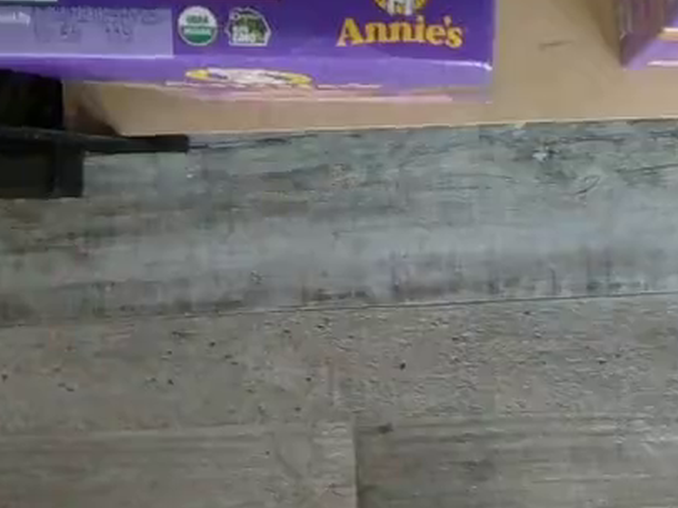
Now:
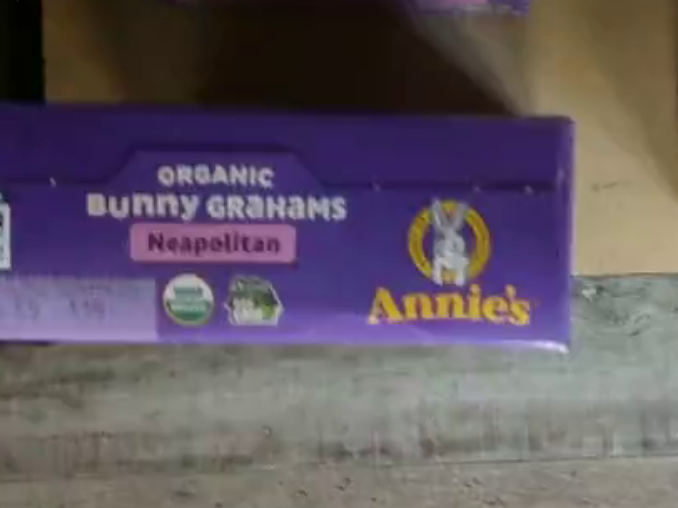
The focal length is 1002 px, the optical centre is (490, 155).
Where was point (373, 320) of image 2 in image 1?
[341, 42]
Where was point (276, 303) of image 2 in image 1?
[266, 29]
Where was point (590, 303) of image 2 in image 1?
[542, 164]
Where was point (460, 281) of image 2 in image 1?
[408, 12]
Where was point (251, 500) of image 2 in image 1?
[241, 339]
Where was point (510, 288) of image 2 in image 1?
[447, 18]
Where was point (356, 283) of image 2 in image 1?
[328, 13]
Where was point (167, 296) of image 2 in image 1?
[181, 23]
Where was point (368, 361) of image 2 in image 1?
[345, 217]
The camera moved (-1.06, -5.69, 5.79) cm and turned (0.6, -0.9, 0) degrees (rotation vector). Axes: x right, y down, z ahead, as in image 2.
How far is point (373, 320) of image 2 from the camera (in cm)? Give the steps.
Match in image 1: (341, 42)
Lens distortion: small
With the camera's turn undone = (341, 42) rotated by (-0.6, 0.9, 0) degrees = (357, 53)
Disparity in y = 53 - 320 = -267 px
Pixels from centre = 53 - 155 = -102 px
Depth = (focal length × move down - pixels from centre × move ahead) / disparity = (1002 × (-5.69) - (-102) × 5.79) / (-267) = (-5701.38 - (-590.58)) / (-267) = -5110.8 / (-267) = 19.1 cm
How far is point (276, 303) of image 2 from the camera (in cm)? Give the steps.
Match in image 1: (266, 29)
Lens distortion: small
With the camera's turn undone = (266, 29) rotated by (-0.6, 0.9, 0) degrees = (283, 40)
Disparity in y = 40 - 303 = -263 px
Pixels from centre = 40 - 155 = -115 px
Depth = (focal length × move down - pixels from centre × move ahead) / disparity = (1002 × (-5.69) - (-115) × 5.79) / (-263) = (-5701.38 - (-665.85)) / (-263) = -5035.53 / (-263) = 19.1 cm
